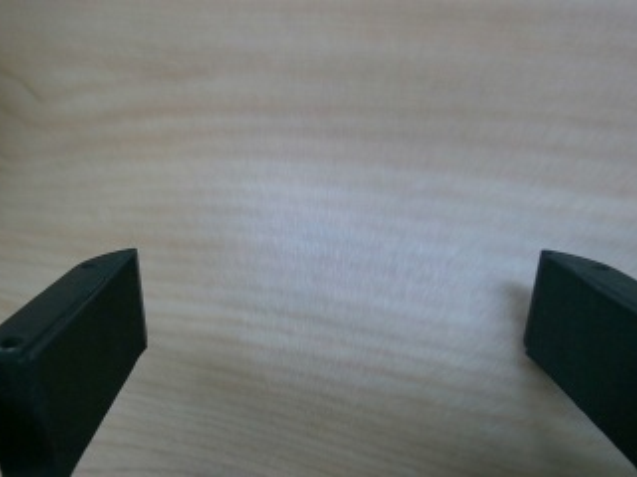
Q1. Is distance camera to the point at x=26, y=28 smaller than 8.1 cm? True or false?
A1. False

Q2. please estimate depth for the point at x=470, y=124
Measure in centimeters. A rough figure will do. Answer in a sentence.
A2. The depth of the point at x=470, y=124 is 12 cm.

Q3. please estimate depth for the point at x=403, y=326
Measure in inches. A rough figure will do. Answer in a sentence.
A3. The distance between the lens and the point at x=403, y=326 is 5 in.

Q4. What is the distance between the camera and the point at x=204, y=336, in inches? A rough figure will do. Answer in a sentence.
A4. Seen from the camera, the point at x=204, y=336 lies at a depth of 5 in.

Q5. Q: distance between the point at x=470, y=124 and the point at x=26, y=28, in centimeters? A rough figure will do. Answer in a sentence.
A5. The estimated distance from the point at x=26, y=28 to the point at x=470, y=124 is 17 cm.

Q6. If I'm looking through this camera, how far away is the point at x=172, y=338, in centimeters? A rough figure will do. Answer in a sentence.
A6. Seen from the camera, the point at x=172, y=338 lies at a depth of 12 cm.

